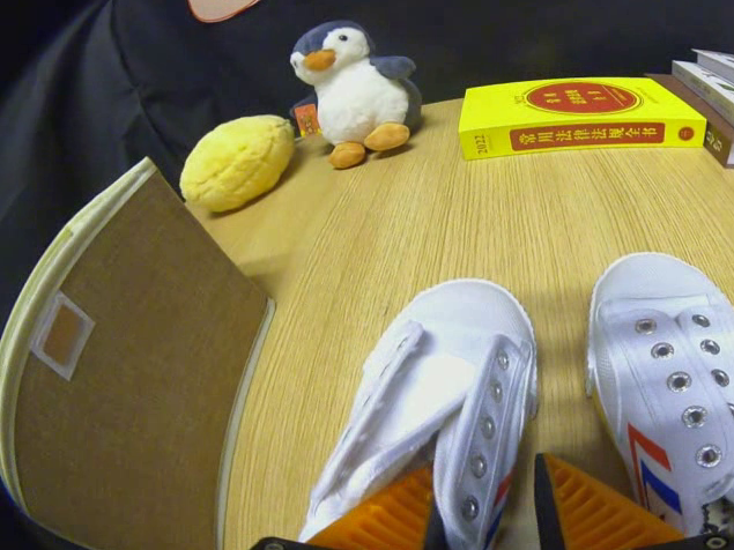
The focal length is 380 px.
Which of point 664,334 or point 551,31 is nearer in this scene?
point 664,334

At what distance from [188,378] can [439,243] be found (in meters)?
0.217

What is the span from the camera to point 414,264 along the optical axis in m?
0.291

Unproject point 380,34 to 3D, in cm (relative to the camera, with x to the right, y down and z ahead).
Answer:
(-2.3, -48.9, 55.1)

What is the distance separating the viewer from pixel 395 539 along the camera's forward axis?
8.0 centimetres

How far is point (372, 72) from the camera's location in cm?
40.1

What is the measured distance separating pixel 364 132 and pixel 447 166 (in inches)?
4.89

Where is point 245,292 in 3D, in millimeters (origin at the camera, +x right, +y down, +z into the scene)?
(-97, 14, 288)

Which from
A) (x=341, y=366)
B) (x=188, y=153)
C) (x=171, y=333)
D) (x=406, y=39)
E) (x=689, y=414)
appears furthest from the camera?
(x=188, y=153)

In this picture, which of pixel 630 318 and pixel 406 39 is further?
pixel 406 39

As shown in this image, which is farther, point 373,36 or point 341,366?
point 373,36

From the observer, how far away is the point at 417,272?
0.284 m

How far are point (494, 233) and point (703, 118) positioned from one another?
28.2 cm

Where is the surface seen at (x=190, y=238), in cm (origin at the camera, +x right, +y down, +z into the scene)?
(-12.3, -3.0, 23.8)

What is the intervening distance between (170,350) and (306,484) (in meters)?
0.123

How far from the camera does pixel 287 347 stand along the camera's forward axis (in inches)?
11.20

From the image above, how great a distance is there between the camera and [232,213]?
1.683 feet

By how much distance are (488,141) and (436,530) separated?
37.1 cm

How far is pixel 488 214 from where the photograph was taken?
29.9 cm

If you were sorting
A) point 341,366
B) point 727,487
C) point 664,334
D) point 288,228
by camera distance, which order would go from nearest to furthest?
1. point 727,487
2. point 664,334
3. point 341,366
4. point 288,228

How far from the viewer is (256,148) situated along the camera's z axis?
0.453 m

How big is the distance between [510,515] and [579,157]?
0.351 meters

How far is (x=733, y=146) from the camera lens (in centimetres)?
21.3
